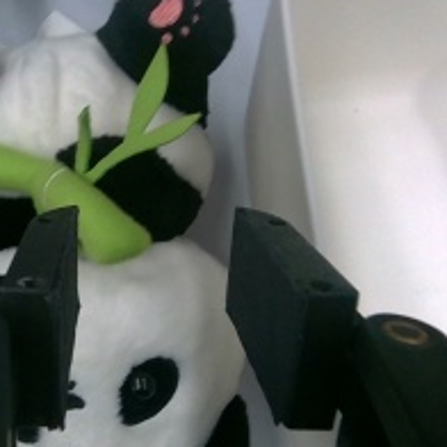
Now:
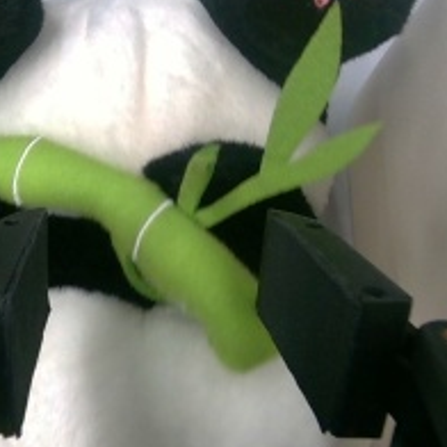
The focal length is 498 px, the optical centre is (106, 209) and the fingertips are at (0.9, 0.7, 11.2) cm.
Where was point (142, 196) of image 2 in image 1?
[51, 169]
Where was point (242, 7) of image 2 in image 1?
[121, 48]
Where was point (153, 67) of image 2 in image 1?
[64, 90]
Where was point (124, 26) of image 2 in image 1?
[45, 64]
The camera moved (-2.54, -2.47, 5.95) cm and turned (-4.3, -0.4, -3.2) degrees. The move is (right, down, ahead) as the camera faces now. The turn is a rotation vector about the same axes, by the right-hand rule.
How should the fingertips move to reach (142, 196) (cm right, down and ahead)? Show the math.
Same point in image 1: (51, 169)
Lens distortion: small
With the camera's turn undone = (51, 169) rotated by (4.3, 0.4, 3.2) degrees = (57, 128)
Parallax in x = 57 - 142 = -85 px
Pixels from centre = 57 - 106 = -49 px
Depth = (focal length * move right - pixels from centre * move ahead) / parallax = (498 * (-2.54) - (-49) * 5.95) / (-85) = (-1264.92 - (-291.55)) / (-85) = -973.37 / (-85) = 11.5 cm
Right of the camera = (x - centre x) * depth / focal length = (142 - 106) * 11.5 / 498 = 0.8 cm
Down from the camera = (y - centre y) * depth / focal length = (196 - 209) * 11.5 / 498 = -0.3 cm
Offset = (right, down, depth) - fingertips = (0.8, -0.3, 11.5) - (0.9, 0.7, 11.2) = (-0.1, -1.0, 0.3) cm
Between the fingers? yes
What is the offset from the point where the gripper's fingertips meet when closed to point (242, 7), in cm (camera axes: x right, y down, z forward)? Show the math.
Same point in image 1: (121, 48)
Lens distortion: small
With the camera's turn undone = (121, 48) rotated by (4.3, 0.4, 3.2) degrees = (135, 7)
Parallax in x = 135 - 242 = -107 px
Pixels from centre = 135 - 106 = 29 px
Depth = (focal length * move right - pixels from centre * move ahead) / parallax = (498 * (-2.54) - 29 * 5.95) / (-107) = (-1264.92 - 172.55) / (-107) = -1437.47 / (-107) = 13.4 cm
Right of the camera = (x - centre x) * depth / focal length = (242 - 106) * 13.4 / 498 = 3.7 cm
Down from the camera = (y - centre y) * depth / focal length = (7 - 209) * 13.4 / 498 = -5.4 cm
Offset = (right, down, depth) - fingertips = (3.7, -5.4, 13.4) - (0.9, 0.7, 11.2) = (2.8, -6.1, 2.2) cm
Between the fingers? no
